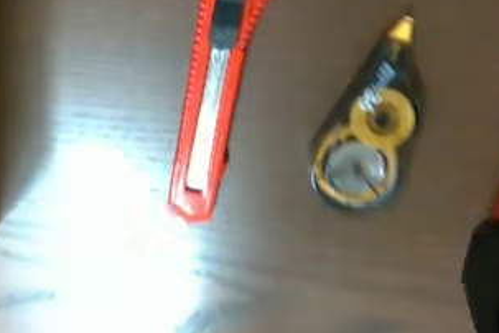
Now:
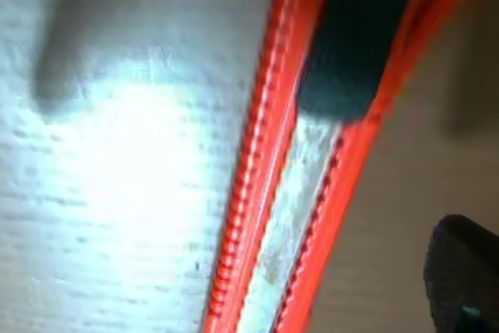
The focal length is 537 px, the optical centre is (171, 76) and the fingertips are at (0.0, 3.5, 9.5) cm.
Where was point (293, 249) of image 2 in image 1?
[213, 122]
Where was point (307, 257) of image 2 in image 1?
[219, 126]
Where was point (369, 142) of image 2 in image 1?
[242, 60]
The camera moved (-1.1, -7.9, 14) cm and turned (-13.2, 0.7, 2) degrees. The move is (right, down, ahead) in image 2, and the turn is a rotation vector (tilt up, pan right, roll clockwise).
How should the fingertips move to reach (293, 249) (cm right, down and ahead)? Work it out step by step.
Same point in image 1: (213, 122)
Lens distortion: small
Without the rotation = (213, 122) rotated by (13.2, -0.7, -2) degrees = (206, -4)
Disparity in y = -4 - 249 = -253 px
Pixels from centre = -4 - 76 = -80 px
Depth = (focal length · move down - pixels from centre · move ahead) / disparity = (537 · (-7.9) - (-80) · 14) / (-253) = (-4242.3 - (-1120)) / (-253) = -3122.3 / (-253) = 12.3 cm
Right of the camera = (x - centre x) · depth / focal length = (293 - 171) · 12.3 / 537 = 2.8 cm
Down from the camera = (y - centre y) · depth / focal length = (249 - 76) · 12.3 / 537 = 4.0 cm
From the fingertips = (right, down, depth) - fingertips = (2.8, 4.0, 12.3) - (0.0, 3.5, 9.5) = (2.8, 0.5, 2.8) cm
Between the fingers? no
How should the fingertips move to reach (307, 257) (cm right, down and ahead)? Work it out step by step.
Same point in image 1: (219, 126)
Lens distortion: small
Without the rotation = (219, 126) rotated by (13.2, -0.7, -2) degrees = (212, 0)
Disparity in y = 0 - 257 = -257 px
Pixels from centre = 0 - 76 = -76 px
Depth = (focal length · move down - pixels from centre · move ahead) / disparity = (537 · (-7.9) - (-76) · 14) / (-257) = (-4242.3 - (-1064)) / (-257) = -3178.3 / (-257) = 12.4 cm
Right of the camera = (x - centre x) · depth / focal length = (307 - 171) · 12.4 / 537 = 3.1 cm
Down from the camera = (y - centre y) · depth / focal length = (257 - 76) · 12.4 / 537 = 4.2 cm
From the fingertips = (right, down, depth) - fingertips = (3.1, 4.2, 12.4) - (0.0, 3.5, 9.5) = (3.1, 0.7, 2.9) cm
Between the fingers? no
